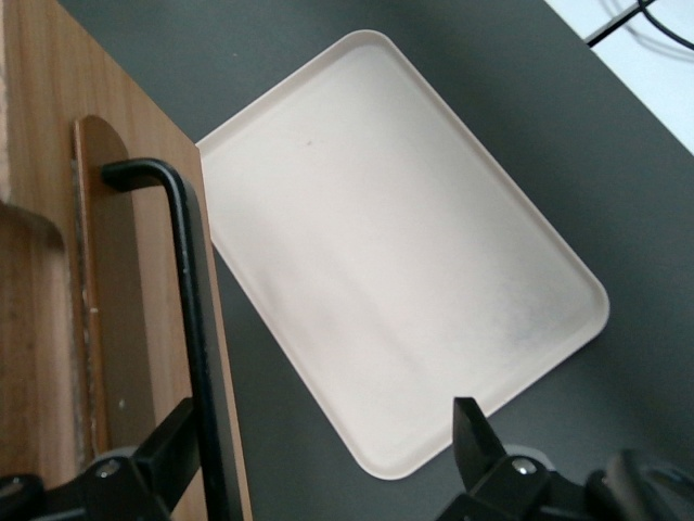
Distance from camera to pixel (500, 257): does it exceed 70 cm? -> nope
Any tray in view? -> yep
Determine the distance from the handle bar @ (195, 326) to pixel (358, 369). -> approx. 27.7 cm
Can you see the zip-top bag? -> nope
